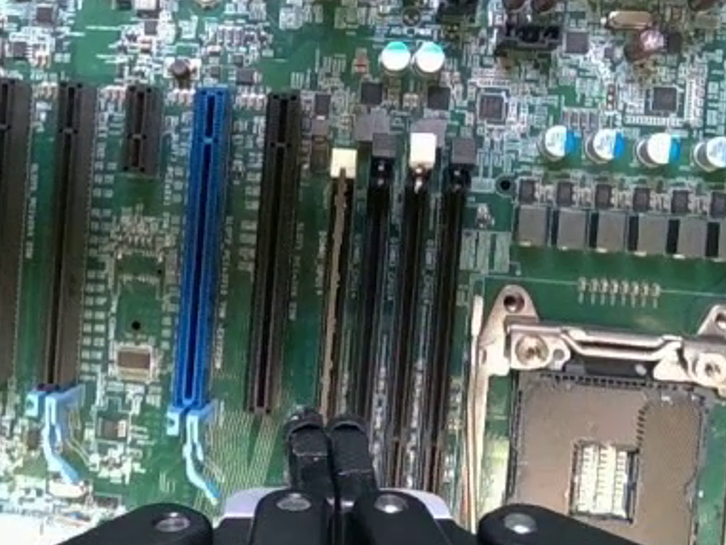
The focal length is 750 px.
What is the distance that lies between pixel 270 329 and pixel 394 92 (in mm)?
76

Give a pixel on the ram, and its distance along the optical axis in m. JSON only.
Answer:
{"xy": [335, 291], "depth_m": 0.212}

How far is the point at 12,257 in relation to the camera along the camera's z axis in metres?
0.211

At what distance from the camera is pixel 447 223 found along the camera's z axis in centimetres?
21.0

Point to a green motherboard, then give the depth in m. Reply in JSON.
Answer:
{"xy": [133, 245], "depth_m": 0.215}

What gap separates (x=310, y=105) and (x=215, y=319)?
68mm

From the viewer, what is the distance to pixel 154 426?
0.218 meters

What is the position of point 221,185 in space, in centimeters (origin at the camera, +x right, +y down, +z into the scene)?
(-4.1, -2.5, 21.1)

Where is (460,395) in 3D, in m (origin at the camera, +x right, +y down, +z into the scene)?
(0.027, 0.034, 0.217)

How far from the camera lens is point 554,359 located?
0.706ft

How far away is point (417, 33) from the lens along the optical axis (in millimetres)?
213

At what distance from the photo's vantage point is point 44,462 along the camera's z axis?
21.9 centimetres

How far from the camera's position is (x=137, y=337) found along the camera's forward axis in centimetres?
21.7

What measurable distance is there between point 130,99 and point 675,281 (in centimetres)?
15.9

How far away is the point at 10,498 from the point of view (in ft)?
0.720

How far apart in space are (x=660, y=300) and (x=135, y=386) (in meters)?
0.150
